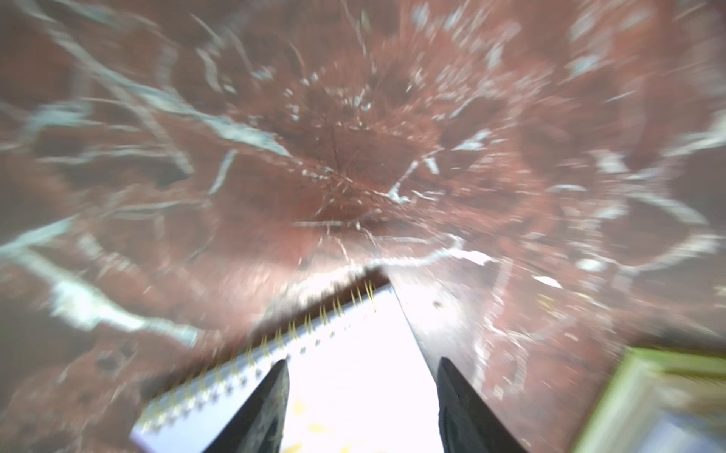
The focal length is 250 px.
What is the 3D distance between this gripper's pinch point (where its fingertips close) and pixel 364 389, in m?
0.062

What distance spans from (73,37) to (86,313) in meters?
0.115

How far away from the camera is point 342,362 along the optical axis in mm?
137

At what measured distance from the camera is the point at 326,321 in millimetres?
135

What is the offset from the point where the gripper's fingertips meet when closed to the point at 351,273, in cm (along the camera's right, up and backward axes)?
(-0.6, 2.6, -4.2)

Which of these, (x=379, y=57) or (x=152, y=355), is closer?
(x=379, y=57)

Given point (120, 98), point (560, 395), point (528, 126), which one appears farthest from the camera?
point (560, 395)

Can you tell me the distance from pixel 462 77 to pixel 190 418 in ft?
0.687

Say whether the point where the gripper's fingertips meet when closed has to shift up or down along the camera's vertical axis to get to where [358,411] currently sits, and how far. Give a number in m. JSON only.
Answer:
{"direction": "down", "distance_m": 0.051}

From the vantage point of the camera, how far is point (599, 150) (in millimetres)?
134

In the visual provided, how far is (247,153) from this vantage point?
0.114m

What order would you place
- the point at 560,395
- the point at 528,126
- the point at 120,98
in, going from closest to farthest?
1. the point at 120,98
2. the point at 528,126
3. the point at 560,395

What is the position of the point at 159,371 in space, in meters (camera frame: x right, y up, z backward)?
(-0.112, -0.075, -0.140)

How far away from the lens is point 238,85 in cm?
10.6

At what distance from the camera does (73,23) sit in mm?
94

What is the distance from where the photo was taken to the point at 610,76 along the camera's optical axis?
0.124 m

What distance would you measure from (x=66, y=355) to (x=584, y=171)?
0.287 m

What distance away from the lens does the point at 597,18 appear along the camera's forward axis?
11.6 cm

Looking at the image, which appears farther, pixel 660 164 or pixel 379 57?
pixel 660 164

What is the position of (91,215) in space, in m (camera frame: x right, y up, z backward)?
(-0.122, 0.004, -0.114)

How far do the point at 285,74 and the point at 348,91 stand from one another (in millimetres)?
27

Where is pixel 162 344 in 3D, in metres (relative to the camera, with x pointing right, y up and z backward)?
(-0.107, -0.059, -0.136)

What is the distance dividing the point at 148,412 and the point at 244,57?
17.4 centimetres

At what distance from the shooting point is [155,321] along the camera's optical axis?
132mm

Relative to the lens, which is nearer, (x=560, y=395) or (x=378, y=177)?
(x=378, y=177)

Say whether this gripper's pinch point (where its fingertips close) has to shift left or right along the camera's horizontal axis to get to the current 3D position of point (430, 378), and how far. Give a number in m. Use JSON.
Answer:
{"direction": "right", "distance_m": 0.040}

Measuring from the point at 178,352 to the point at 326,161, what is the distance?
0.126 metres
